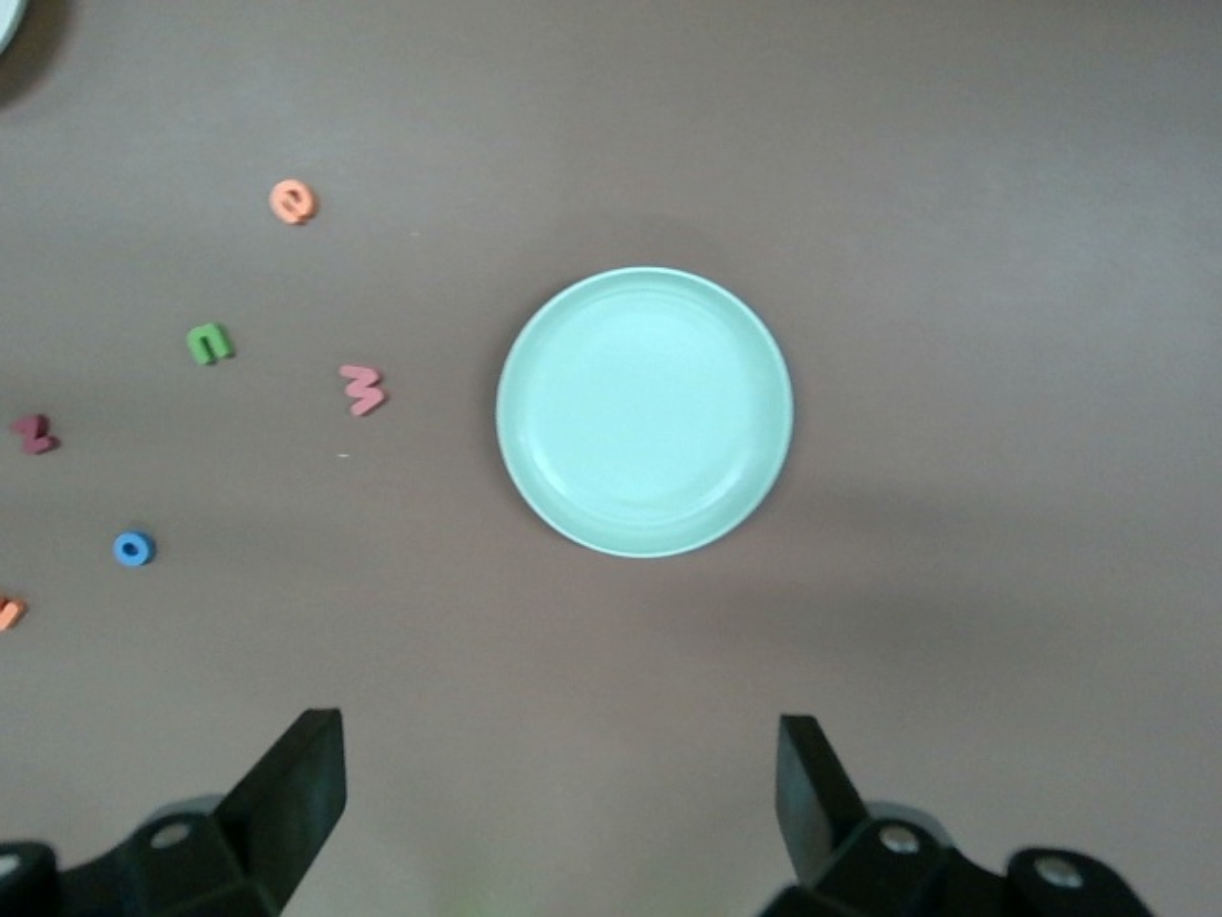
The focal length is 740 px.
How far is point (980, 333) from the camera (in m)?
0.511
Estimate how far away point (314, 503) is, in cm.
53.7
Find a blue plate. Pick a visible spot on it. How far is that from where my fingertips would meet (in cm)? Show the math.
Where the fingertips would meet: pixel (567, 730), depth ≈ 16.4 cm
Blue plate: pixel (646, 396), depth ≈ 51.6 cm
Forward = object depth - fingertip depth = 51.6 - 16.4 = 35.2 cm
Right of the fingertips ≈ 3.2 cm
Down from the fingertips ≈ -10.5 cm
Straight-line distance = √(forward² + right² + down²) = √(35.2² + 3.2² + (-10.5)²) = 36.9 cm
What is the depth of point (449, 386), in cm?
51.9
